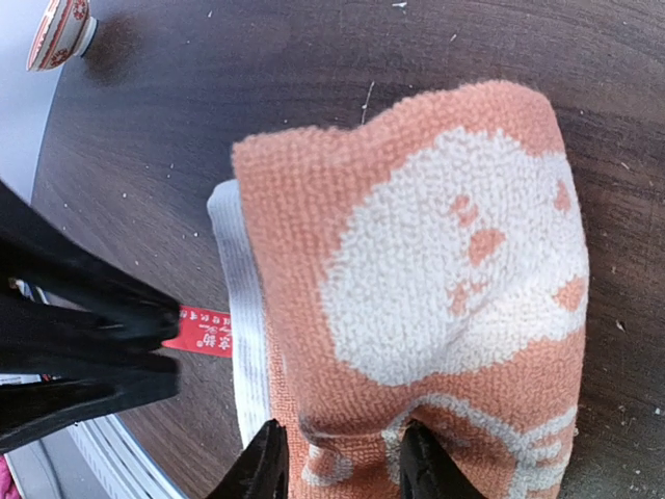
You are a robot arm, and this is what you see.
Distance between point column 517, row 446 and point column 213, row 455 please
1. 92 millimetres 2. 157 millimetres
2.
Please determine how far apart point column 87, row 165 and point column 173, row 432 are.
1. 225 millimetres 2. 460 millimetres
1.
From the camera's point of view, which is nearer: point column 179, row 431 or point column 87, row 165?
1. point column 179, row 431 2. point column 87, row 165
1.
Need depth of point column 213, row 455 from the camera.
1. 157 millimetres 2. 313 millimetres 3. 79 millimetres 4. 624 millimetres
1.
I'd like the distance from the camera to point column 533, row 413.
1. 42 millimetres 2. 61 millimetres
2.
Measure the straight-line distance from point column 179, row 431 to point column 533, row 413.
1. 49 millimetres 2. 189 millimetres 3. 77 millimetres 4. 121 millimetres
2.
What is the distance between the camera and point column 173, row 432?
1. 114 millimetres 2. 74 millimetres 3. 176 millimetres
3.
